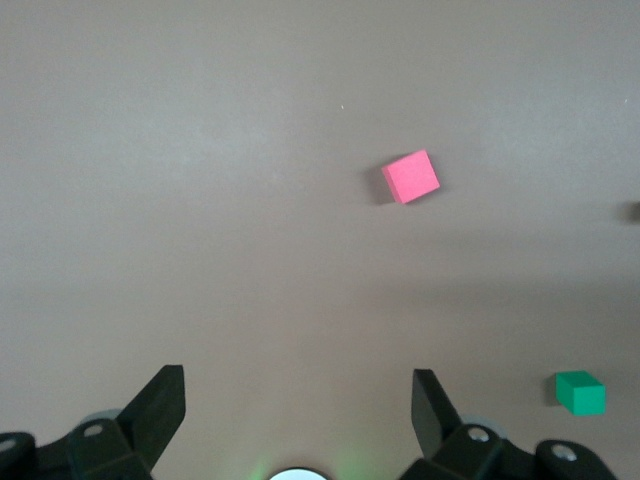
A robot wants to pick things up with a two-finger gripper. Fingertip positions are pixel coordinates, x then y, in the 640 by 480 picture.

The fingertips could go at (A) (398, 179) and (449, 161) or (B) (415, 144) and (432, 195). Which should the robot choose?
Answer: B

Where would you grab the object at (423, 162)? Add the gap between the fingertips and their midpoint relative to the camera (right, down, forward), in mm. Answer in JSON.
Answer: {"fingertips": [[383, 188], [433, 165]], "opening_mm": 82, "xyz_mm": [129, -102, 587]}

